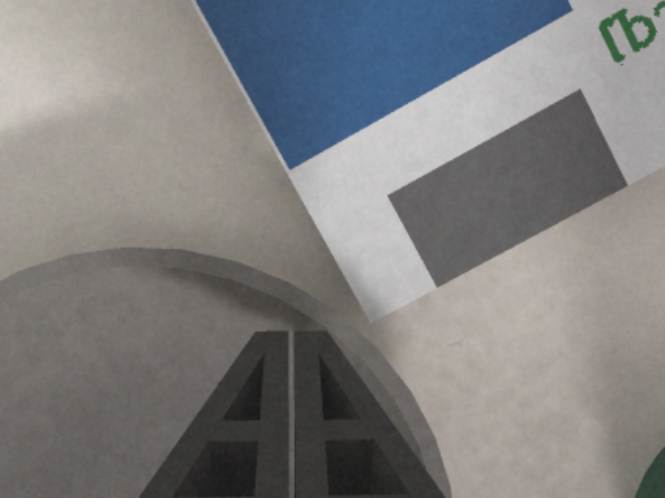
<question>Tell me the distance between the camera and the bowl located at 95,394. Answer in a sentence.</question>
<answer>From where the picture was taken, the bowl located at 95,394 is about 11.8 centimetres away.</answer>
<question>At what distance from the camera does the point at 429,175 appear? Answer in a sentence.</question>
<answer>Looking through the camera, the point at 429,175 is about 10.8 centimetres away.</answer>
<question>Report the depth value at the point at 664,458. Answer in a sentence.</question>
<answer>The camera is separated from the point at 664,458 by 12.4 centimetres.</answer>
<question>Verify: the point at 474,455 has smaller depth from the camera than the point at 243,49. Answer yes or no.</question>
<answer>No.</answer>
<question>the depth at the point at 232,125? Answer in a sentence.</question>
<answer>From the lens, the point at 232,125 is about 11.7 centimetres away.</answer>
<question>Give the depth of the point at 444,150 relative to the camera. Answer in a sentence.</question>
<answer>Measured from the camera, the point at 444,150 is 10.7 centimetres away.</answer>
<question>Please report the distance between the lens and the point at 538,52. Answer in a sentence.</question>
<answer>The point at 538,52 sits 10.5 centimetres from the camera.</answer>
